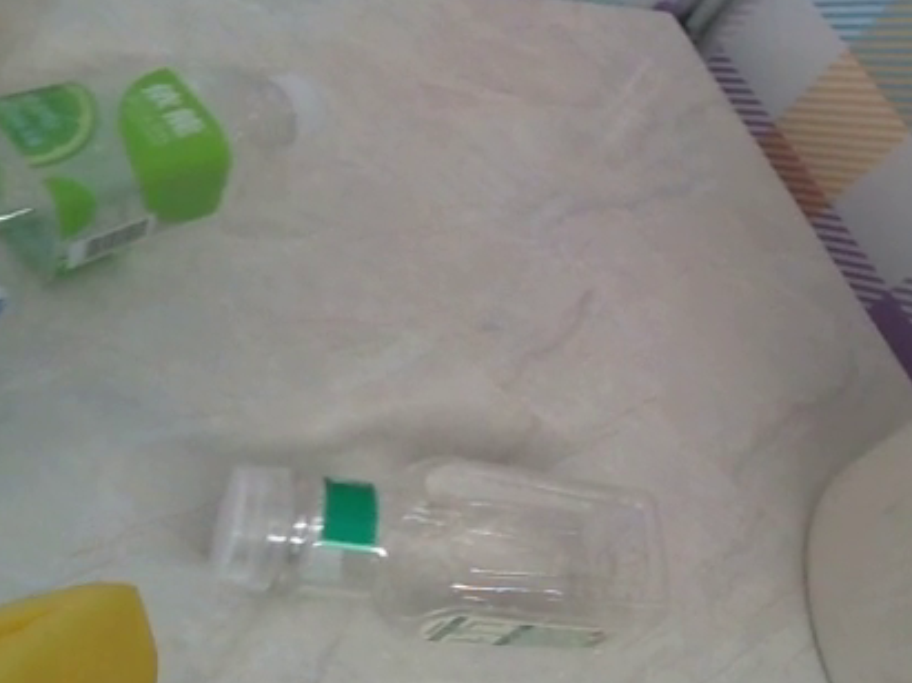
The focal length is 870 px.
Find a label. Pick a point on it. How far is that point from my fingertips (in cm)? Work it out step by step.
Where the fingertips would meet: pixel (587, 629), depth ~ 9.3 cm
Label: pixel (451, 628), depth ~ 31.3 cm
Forward = object depth - fingertip depth = 31.3 - 9.3 = 22.0 cm
Right of the fingertips ~ -4.7 cm
Down from the fingertips ~ 8.3 cm
Straight-line distance = sqrt(forward**2 + right**2 + down**2) = sqrt(22.0**2 + (-4.7)**2 + 8.3**2) = 24.0 cm
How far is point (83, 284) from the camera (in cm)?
33.8
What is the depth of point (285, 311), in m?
0.38
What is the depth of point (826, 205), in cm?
72.1
